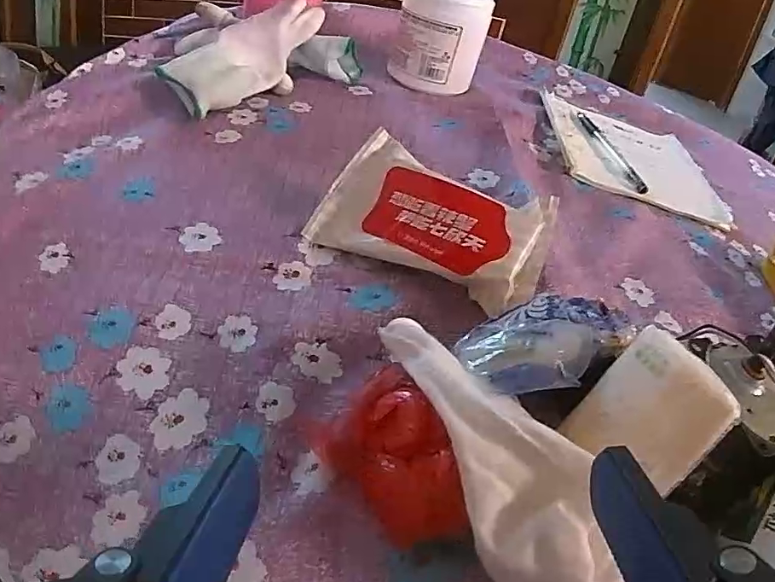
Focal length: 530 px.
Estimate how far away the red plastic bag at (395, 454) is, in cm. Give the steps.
True size ≈ 5.8 cm
Opposite edges: (352, 404), (465, 537)
Apparent size = sqrt((465 - 352)^2 + (537 - 404)^2) = 175 px
Distance from the camera = focal length * true size / apparent size = 530 * 5.8 / 175 = 17.6 cm
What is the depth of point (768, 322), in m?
0.318
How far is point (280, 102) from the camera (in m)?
0.387
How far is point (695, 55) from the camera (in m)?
4.004
